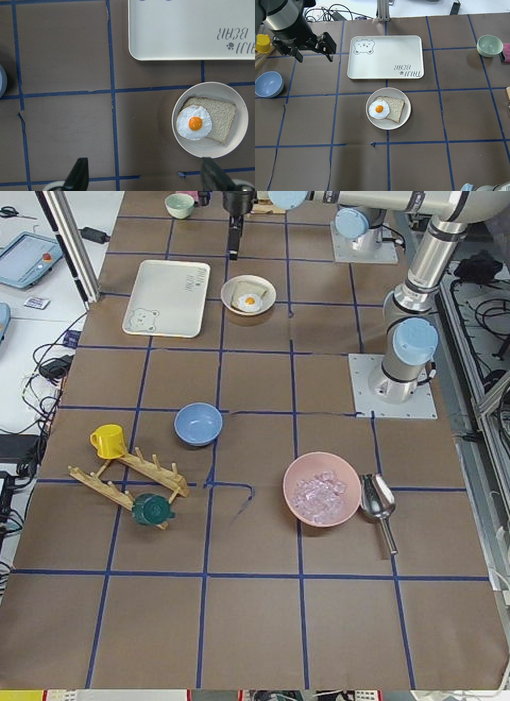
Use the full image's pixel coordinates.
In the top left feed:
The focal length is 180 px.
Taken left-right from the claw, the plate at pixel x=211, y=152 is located 20.7 centimetres right.
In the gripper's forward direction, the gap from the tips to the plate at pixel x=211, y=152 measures 31.8 centimetres.
